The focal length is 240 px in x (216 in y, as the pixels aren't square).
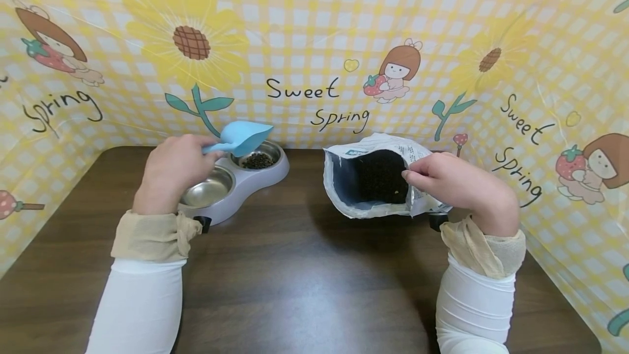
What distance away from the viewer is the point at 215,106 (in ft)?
1.72

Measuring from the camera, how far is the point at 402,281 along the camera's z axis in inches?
18.08

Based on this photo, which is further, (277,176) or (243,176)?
(277,176)

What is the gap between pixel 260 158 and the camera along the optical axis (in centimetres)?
63.5

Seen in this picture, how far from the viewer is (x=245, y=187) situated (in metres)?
0.53

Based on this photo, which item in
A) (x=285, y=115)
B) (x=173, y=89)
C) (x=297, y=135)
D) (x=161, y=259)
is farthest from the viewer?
(x=297, y=135)

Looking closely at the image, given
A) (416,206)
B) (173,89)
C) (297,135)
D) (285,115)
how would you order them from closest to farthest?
(416,206), (173,89), (285,115), (297,135)

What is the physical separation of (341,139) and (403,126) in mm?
181

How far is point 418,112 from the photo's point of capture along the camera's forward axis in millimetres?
644

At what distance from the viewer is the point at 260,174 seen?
0.56m

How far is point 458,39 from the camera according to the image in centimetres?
49.5

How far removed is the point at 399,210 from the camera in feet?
1.28

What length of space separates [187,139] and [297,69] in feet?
0.86

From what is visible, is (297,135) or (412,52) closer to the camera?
(412,52)

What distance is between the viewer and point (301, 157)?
2.298 ft

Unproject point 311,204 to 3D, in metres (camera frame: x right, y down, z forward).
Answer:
(-0.029, 0.074, 0.578)

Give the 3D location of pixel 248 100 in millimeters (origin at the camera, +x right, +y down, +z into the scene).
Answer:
(-162, -184, 517)

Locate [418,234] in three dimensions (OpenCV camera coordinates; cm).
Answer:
(21.6, 14.6, 54.7)

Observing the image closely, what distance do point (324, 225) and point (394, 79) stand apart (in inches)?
16.01

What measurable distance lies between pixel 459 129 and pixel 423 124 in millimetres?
139

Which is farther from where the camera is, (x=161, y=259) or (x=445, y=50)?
(x=445, y=50)

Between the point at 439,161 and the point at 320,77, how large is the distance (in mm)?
325

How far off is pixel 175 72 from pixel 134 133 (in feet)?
0.86
